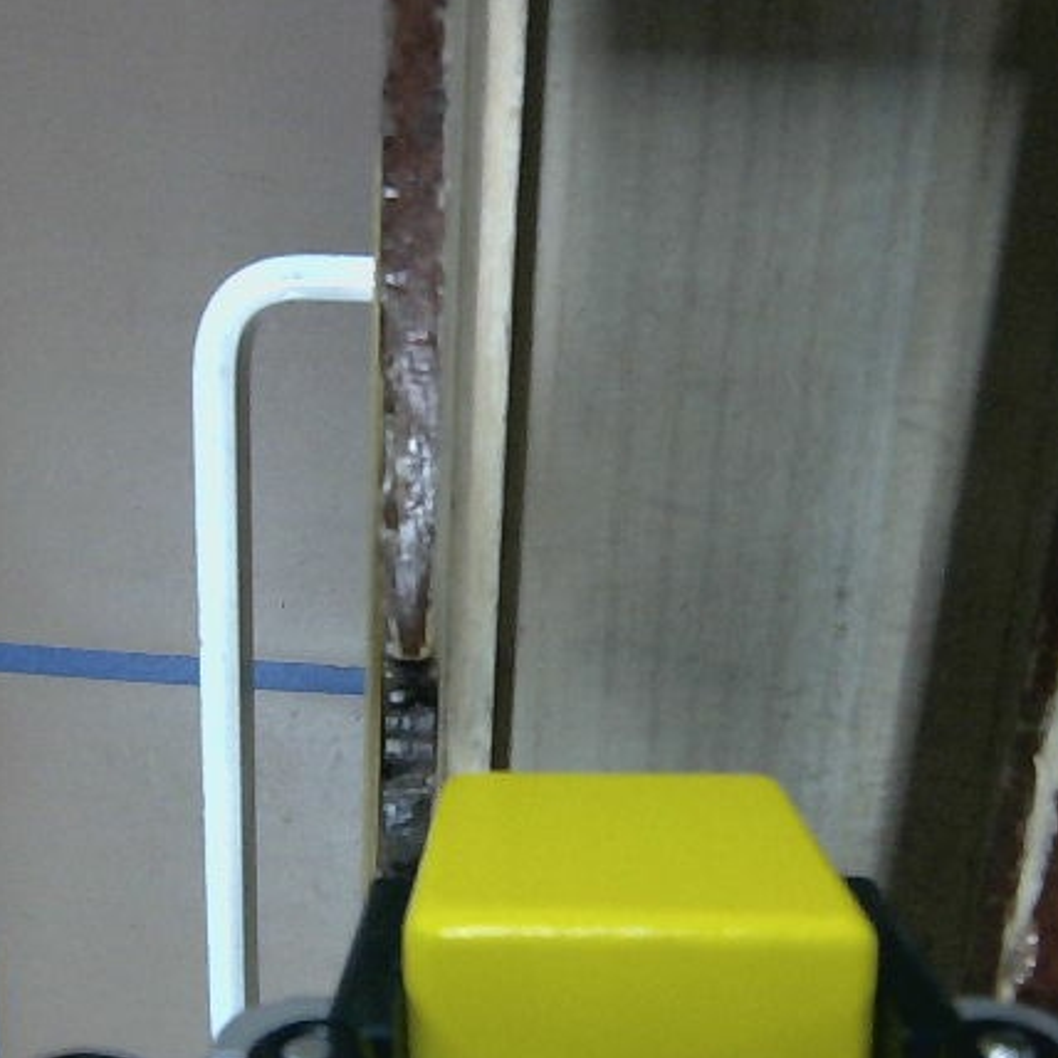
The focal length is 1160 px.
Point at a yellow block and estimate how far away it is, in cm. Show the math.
Location: (641, 952)
Opposite edges: (406, 967), (873, 967)
Size in the image = 873 − 406 = 467 px
Physical size ≈ 5.1 cm
Depth = focal length × physical size ÷ size in the image = 1160 × 5.1 ÷ 467 = 12.7 cm
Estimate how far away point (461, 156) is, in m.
0.16
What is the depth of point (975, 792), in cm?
24.8
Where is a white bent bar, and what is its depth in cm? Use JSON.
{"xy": [285, 278], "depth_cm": 18.6}
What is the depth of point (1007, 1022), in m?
0.11
